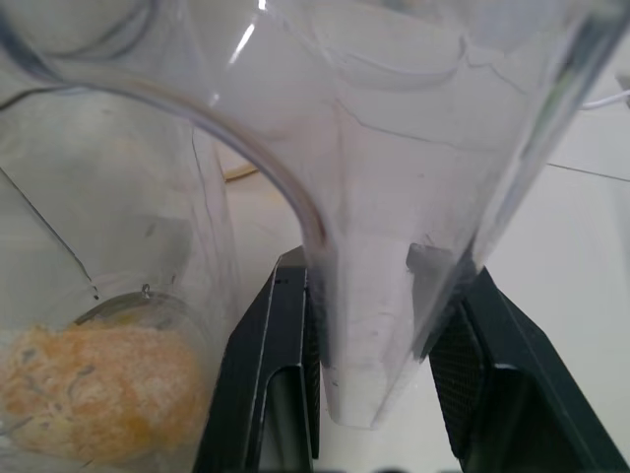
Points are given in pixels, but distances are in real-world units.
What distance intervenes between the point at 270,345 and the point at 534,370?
41mm

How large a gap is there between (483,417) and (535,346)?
0.014 meters

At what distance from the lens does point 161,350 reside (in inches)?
4.21

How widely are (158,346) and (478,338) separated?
8.4cm

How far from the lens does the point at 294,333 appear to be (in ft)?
0.209

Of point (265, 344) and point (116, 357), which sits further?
point (116, 357)

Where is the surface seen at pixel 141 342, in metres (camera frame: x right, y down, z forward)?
(-0.046, 0.029, 0.107)

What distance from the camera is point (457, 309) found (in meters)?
0.070

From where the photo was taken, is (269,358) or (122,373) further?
(122,373)

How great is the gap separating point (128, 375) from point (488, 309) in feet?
0.281

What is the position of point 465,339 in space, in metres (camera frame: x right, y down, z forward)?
(0.026, 0.017, 0.065)

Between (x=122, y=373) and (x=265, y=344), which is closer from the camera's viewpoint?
(x=265, y=344)

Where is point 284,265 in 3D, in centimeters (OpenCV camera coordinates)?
(-0.5, 0.6, 7.7)

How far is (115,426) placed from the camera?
0.301 ft

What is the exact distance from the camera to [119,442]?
0.092 meters

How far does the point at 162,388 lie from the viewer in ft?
0.323

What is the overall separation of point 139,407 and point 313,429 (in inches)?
1.94

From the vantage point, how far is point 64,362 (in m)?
0.097

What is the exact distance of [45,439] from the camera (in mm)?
90

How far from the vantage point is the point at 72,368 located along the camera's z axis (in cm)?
9.6
